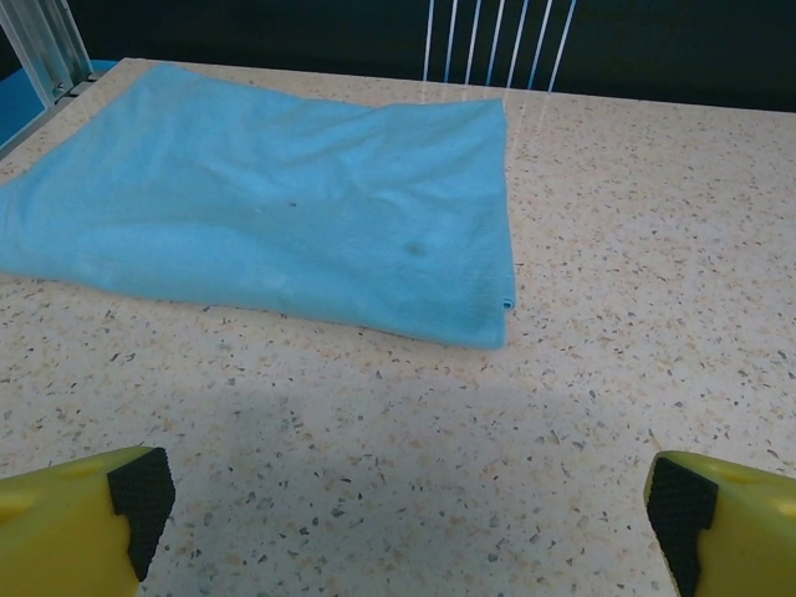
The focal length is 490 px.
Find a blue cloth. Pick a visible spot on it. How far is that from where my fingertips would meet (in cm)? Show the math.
Where the fingertips would meet: at (404, 475), depth: about 9.3 cm
Blue cloth: at (205, 192), depth: about 25.2 cm
Forward = object depth - fingertip depth = 25.2 - 9.3 = 15.9 cm
Right of the fingertips: about -10.1 cm
Down from the fingertips: about -8.9 cm
Total distance = sqrt(forward^2 + right^2 + down^2) = sqrt(15.9^2 + (-10.1)^2 + (-8.9)^2) = 20.8 cm
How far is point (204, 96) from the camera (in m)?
0.311
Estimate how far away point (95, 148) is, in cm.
25.7
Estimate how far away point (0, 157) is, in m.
0.314
